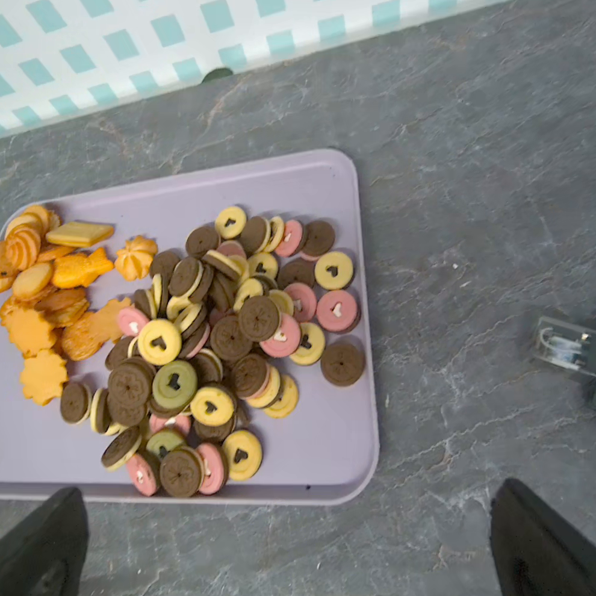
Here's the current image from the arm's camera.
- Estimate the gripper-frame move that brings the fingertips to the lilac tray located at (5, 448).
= Left 240 mm, down 182 mm, forward 189 mm
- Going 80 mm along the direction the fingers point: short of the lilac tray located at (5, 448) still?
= Yes
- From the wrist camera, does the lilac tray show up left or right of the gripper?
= left
